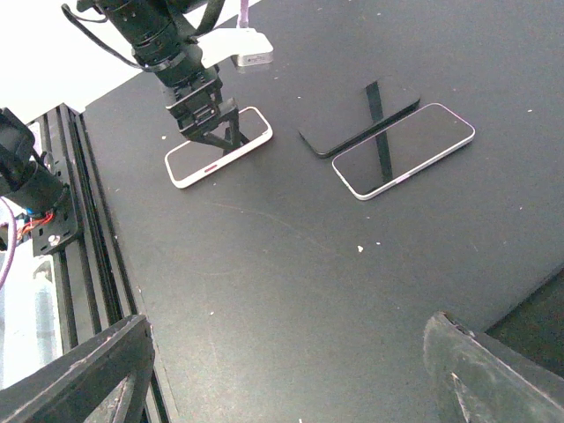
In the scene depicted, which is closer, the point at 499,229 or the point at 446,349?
the point at 446,349

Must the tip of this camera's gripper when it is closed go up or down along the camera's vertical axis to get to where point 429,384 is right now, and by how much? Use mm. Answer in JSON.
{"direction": "down", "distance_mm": 97}

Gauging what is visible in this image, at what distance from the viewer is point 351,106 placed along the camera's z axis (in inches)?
17.75

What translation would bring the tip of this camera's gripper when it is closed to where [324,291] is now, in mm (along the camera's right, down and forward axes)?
(41, 41, 230)

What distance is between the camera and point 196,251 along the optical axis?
39.8cm

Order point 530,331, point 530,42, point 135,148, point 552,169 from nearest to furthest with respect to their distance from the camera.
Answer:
1. point 530,331
2. point 552,169
3. point 530,42
4. point 135,148

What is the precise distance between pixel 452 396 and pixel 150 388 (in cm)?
31.5

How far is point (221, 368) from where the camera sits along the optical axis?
0.313 metres

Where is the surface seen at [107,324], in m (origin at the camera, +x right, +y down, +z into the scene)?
(-0.188, 0.123, 0.375)

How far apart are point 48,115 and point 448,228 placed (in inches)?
30.48

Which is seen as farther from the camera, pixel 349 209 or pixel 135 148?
pixel 135 148

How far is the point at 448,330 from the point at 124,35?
1.182ft

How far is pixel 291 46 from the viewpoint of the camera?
0.586 metres

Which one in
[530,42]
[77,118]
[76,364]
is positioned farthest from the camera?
[77,118]

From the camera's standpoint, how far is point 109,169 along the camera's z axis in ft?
1.774

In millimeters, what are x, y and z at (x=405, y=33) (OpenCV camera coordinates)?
(191, -269, 512)

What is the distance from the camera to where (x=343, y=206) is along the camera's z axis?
0.372 meters

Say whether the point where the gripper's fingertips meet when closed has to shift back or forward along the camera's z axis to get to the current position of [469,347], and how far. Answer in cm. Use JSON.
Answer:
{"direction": "back", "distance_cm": 2.2}

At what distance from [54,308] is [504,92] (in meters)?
0.588

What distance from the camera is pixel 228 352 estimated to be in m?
0.320

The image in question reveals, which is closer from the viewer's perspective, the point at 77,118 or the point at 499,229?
the point at 499,229

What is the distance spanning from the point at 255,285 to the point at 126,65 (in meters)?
0.605

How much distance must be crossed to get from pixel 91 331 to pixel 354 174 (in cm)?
33.9

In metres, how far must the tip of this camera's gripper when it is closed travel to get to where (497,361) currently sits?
0.050

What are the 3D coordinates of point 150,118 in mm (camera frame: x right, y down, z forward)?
(-220, -161, 589)

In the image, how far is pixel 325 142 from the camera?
42.6cm

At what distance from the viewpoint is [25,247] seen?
0.485 metres
